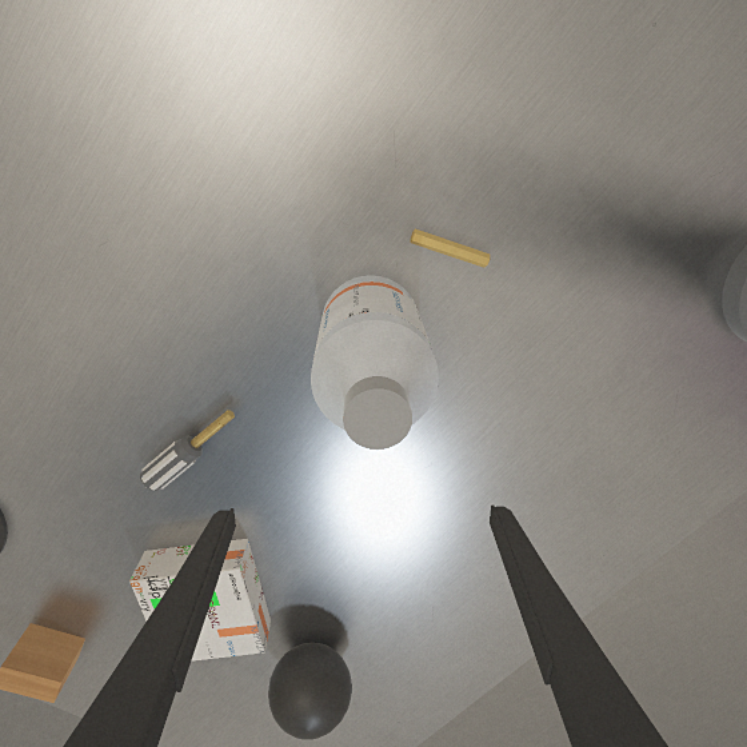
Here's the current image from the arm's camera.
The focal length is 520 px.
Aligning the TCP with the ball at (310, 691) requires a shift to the left.
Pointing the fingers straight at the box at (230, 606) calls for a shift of one hundred three millimetres to the left and two hundred fifty-five millimetres down.
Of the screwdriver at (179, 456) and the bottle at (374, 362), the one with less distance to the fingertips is the bottle.
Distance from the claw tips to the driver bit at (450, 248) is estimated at two hundred forty-six millimetres.
